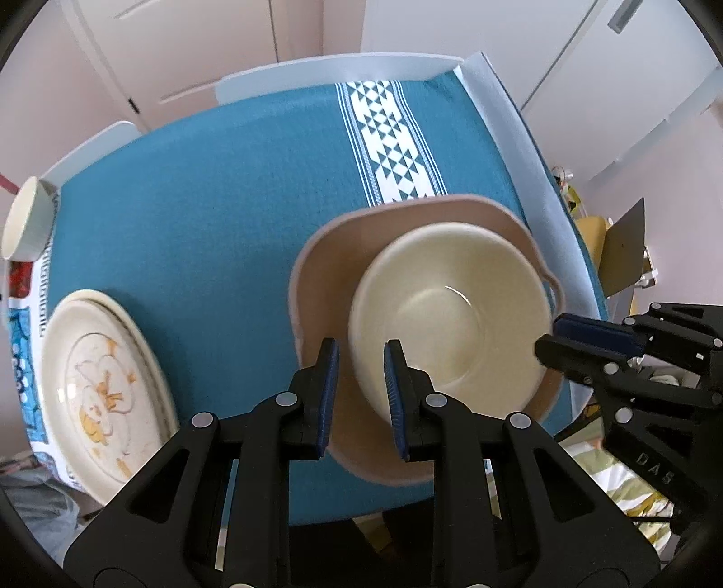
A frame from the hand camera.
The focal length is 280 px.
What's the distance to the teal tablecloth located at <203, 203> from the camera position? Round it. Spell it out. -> nineteen centimetres
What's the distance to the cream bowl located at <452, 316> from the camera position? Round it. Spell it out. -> seventeen centimetres
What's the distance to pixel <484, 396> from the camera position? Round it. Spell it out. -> fifteen centimetres
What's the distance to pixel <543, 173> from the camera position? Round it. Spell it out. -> twenty-one centimetres
